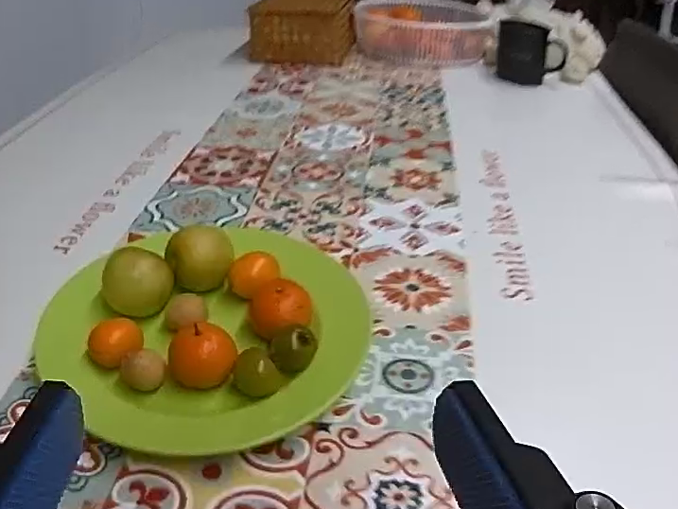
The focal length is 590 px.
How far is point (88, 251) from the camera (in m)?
0.484
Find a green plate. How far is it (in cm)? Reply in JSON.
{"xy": [173, 420], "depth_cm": 30.8}
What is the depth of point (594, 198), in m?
0.523
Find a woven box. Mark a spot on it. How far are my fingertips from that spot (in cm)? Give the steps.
Where the fingertips would meet: at (263, 389), depth ≈ 12.9 cm
Woven box: at (299, 23), depth ≈ 90.0 cm
Forward = object depth - fingertip depth = 90.0 - 12.9 = 77.1 cm
Right of the fingertips ≈ 6.4 cm
Down from the fingertips ≈ -36.7 cm
Straight-line distance = sqrt(forward^2 + right^2 + down^2) = sqrt(77.1^2 + 6.4^2 + (-36.7)^2) = 85.6 cm
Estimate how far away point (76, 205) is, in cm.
55.6
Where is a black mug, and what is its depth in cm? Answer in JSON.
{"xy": [525, 44], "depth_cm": 80.3}
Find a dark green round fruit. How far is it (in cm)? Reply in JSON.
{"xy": [294, 347], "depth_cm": 33.2}
